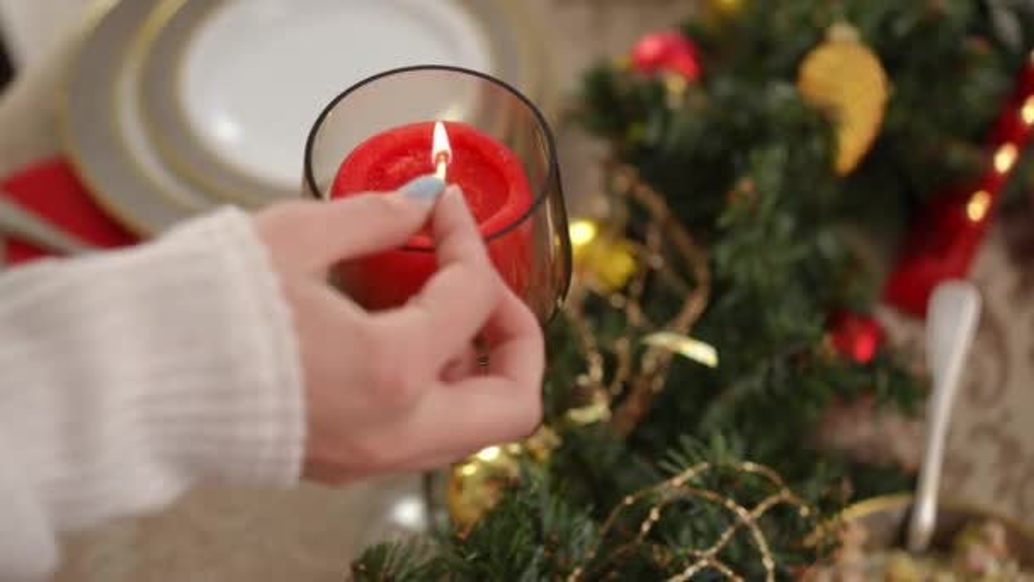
- the gold ornament at column 847, row 91 camera range: 78.0 centimeters
- the red ball ornament at column 667, row 55 ↔ the gold ornament at column 847, row 91 distance: 11.1 centimeters
- true length of the red ball ornament at column 667, row 55: 3.7 centimeters
- the red ball ornament at column 667, row 55-the clear glass candle holder closer to camera: the clear glass candle holder
- grip width for the gold ornament at column 847, row 91: 4.2 centimeters
- the gold ornament at column 847, row 91 overall length: 7.1 centimeters
- the clear glass candle holder span across: 9.5 centimeters
